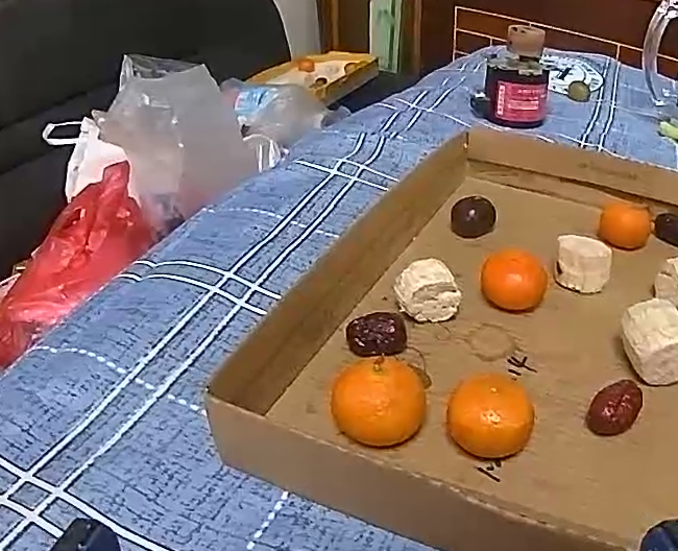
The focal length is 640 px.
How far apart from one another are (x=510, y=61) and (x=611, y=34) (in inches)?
26.62

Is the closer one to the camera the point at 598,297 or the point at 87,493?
the point at 87,493

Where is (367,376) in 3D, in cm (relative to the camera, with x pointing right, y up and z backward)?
(1.1, -3.7, -23.6)

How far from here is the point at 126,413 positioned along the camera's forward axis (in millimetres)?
251

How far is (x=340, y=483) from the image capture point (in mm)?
209

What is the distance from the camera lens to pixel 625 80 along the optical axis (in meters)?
0.680

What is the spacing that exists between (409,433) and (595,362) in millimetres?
103

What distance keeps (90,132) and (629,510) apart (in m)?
0.905

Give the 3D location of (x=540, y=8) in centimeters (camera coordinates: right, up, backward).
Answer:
(38.6, 53.4, -114.5)

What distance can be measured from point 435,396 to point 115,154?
70.9 cm

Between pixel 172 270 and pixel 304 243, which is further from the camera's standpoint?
pixel 304 243

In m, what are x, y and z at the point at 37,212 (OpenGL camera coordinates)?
(-0.505, 0.114, -0.987)

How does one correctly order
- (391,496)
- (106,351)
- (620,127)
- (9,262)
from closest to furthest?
1. (391,496)
2. (106,351)
3. (620,127)
4. (9,262)

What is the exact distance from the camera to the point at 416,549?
8.10 inches

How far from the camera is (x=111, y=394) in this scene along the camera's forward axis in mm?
257

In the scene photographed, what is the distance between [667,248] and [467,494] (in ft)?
0.880

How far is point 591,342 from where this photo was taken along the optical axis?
11.46 inches

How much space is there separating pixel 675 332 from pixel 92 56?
110.2cm

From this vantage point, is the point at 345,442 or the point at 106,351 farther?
the point at 106,351

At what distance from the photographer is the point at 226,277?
0.333 m

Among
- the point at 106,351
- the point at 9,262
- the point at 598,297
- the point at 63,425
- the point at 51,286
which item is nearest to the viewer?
the point at 63,425

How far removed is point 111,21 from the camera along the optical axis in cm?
109.7

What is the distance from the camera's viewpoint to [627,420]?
23.8cm
